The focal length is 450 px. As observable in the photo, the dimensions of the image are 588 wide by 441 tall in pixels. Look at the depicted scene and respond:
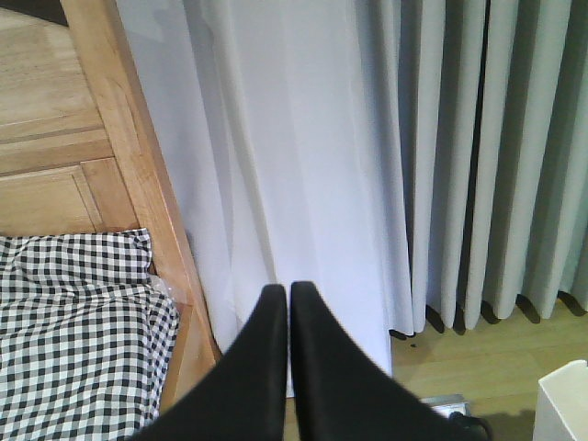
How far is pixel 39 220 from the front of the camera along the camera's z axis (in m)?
0.850

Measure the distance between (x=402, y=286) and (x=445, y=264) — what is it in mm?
122

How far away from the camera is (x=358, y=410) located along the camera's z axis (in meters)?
0.065

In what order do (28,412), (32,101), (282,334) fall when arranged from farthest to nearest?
(32,101), (28,412), (282,334)

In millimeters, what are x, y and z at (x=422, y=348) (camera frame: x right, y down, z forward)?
(379, 406, 1264)

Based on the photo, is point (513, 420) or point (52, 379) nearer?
point (52, 379)

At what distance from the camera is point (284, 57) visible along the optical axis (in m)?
0.828

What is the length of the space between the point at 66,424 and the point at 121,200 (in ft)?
1.233

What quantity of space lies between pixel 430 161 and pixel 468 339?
565mm

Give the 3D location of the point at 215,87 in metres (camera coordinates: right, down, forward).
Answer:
(-0.131, -0.216, 0.873)

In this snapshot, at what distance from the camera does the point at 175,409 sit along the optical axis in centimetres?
6.7

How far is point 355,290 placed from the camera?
1.012 meters

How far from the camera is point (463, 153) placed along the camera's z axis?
3.331 feet

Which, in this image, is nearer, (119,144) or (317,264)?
(119,144)

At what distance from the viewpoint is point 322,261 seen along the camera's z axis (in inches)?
38.80

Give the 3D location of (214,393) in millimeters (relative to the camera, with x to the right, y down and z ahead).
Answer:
(-11, 30, 71)

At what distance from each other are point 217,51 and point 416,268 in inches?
28.26

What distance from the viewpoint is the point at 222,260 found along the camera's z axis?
3.227 ft

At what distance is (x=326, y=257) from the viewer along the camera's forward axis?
98.3cm

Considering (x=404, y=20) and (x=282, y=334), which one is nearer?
(x=282, y=334)

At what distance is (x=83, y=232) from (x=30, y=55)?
0.324 metres

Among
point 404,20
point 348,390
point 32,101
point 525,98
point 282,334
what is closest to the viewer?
point 348,390

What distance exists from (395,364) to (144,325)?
764 millimetres
